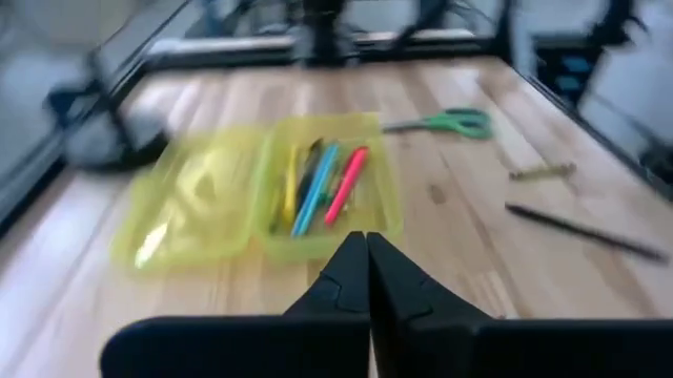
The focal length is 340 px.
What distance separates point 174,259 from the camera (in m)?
0.338

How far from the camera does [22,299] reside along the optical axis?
1.016 feet

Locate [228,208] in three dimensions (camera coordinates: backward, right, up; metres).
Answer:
(-0.389, -0.126, -0.019)

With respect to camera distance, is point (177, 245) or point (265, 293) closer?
point (265, 293)

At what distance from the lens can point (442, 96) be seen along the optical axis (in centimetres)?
57.0

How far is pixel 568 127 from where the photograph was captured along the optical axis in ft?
1.618

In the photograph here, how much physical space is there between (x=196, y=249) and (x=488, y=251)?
29.4 centimetres

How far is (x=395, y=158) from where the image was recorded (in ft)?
1.474

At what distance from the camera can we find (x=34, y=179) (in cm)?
41.6

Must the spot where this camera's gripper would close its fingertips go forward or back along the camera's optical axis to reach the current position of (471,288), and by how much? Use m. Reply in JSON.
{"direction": "forward", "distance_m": 0.197}

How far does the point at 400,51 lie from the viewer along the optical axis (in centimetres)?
69.7

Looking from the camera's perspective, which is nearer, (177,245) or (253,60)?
(177,245)

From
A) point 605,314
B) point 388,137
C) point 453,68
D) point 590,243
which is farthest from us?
point 453,68

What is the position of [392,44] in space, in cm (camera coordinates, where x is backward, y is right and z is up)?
(-69.4, 11.0, 30.2)

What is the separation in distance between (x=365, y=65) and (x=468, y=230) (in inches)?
17.12

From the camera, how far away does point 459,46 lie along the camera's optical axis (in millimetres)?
700

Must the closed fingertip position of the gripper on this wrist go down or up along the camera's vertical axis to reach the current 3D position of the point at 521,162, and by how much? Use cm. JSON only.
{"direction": "up", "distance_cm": 5.8}

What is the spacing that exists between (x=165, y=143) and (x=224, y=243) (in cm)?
21.8

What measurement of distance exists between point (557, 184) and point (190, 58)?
670 millimetres

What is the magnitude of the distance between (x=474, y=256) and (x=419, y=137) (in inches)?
8.27

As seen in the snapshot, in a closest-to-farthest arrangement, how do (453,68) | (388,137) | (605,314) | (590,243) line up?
(605,314), (590,243), (388,137), (453,68)

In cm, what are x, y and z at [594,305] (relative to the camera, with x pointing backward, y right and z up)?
(-29.1, 22.1, -9.8)

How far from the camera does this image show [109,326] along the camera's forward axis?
0.948 ft

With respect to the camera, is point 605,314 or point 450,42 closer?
point 605,314

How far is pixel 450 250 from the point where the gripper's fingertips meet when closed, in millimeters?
254

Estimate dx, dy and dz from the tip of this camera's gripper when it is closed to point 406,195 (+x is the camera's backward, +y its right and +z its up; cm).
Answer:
(-28.7, 6.8, 1.5)

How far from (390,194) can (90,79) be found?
409 mm
